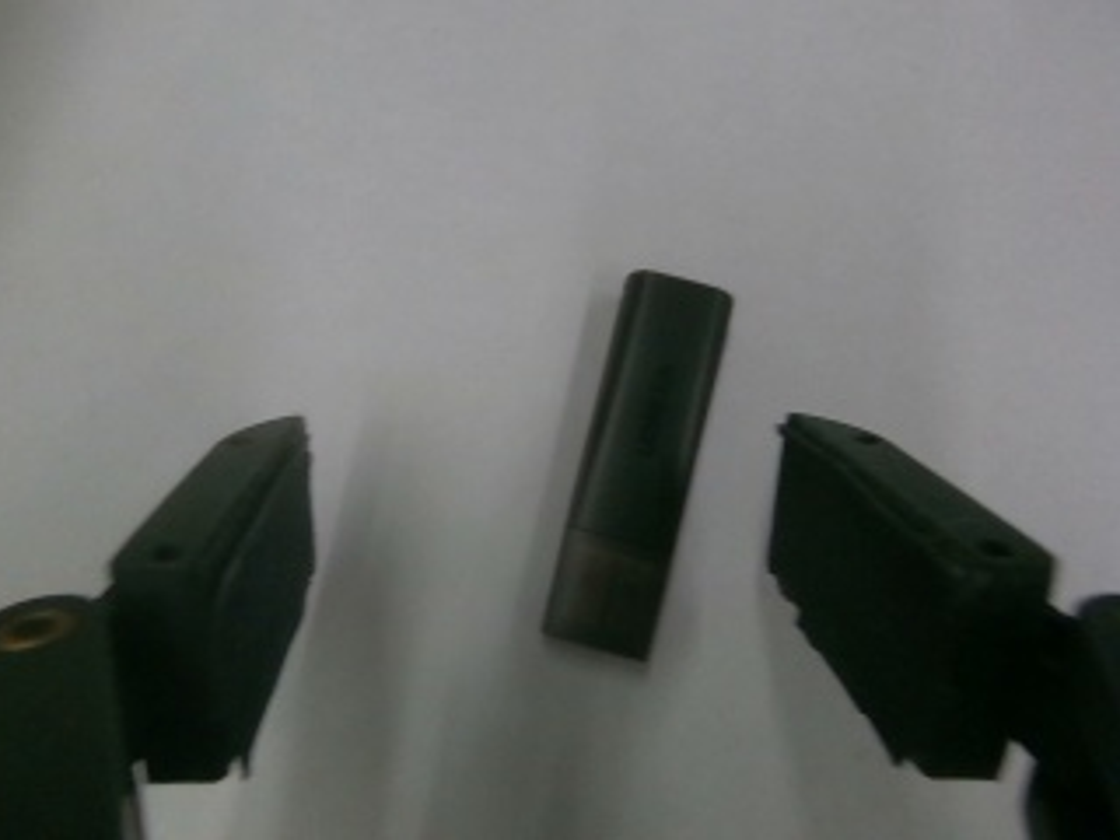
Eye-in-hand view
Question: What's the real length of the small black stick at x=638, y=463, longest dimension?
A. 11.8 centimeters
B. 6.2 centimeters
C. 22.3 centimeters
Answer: B

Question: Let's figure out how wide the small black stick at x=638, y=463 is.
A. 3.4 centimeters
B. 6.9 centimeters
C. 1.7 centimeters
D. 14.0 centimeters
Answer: C

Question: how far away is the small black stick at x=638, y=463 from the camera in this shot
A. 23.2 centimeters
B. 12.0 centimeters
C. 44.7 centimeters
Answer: B

